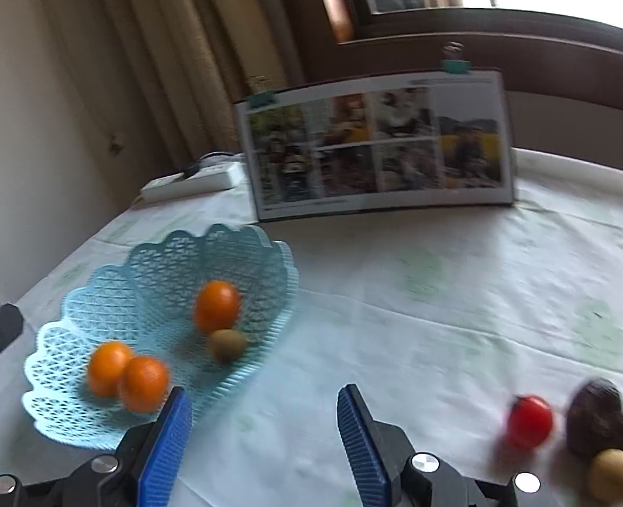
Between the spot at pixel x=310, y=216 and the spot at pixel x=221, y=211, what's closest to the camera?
That would be the spot at pixel x=310, y=216.

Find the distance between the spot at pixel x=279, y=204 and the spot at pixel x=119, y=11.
About 77.0 centimeters.

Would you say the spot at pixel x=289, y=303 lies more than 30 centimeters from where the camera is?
No

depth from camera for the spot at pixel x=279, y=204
Its depth is about 40.4 centimeters.

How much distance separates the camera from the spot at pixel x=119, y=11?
66.9 centimeters, roughly.

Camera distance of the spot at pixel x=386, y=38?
I'd estimate 65.9 centimeters.

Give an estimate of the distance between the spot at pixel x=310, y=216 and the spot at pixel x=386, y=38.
Close to 52.1 centimeters.

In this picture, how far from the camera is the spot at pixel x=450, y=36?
Roughly 58.7 centimeters from the viewpoint.

